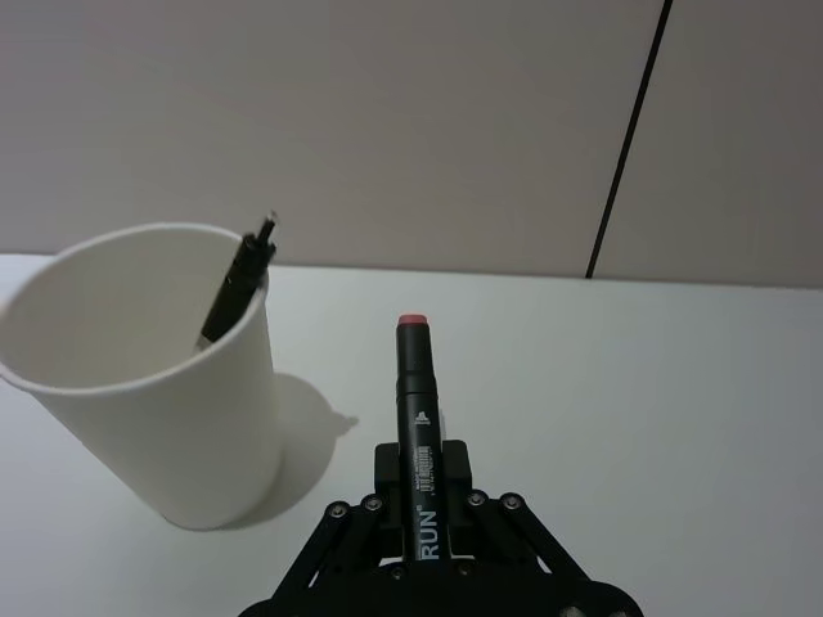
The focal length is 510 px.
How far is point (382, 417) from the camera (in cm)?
27.0
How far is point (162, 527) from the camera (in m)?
0.228
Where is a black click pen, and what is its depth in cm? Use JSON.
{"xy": [255, 251], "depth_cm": 15.9}
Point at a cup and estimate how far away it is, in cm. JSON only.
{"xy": [98, 333], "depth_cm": 19.6}
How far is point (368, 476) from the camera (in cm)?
24.6
